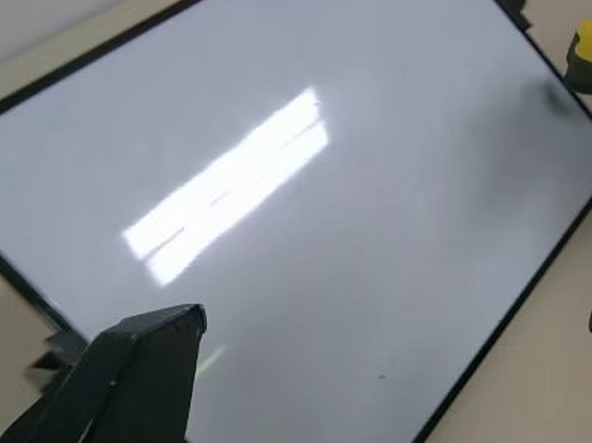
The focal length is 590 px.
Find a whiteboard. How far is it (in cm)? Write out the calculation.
Position in the image: (330, 153)
Edges: (144, 24), (479, 356)
Size in the image = sqrt((479 - 144)^2 + (356 - 24)^2) = 472 px
True size ≈ 19.5 cm
Depth = focal length * true size / size in the image = 590 * 19.5 / 472 = 24.4 cm
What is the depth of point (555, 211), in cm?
30.1
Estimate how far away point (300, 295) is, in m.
0.231
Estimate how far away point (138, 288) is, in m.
0.207
